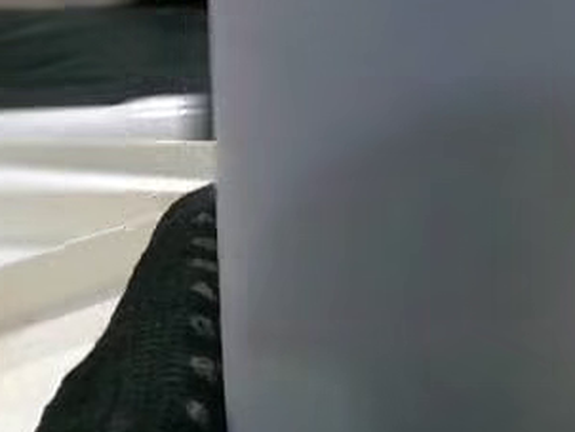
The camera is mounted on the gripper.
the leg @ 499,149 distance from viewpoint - 6 cm
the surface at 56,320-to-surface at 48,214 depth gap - 5 cm
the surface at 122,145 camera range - 44 cm
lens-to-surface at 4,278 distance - 35 cm
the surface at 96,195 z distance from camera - 42 cm
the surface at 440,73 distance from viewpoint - 5 cm
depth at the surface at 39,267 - 36 cm
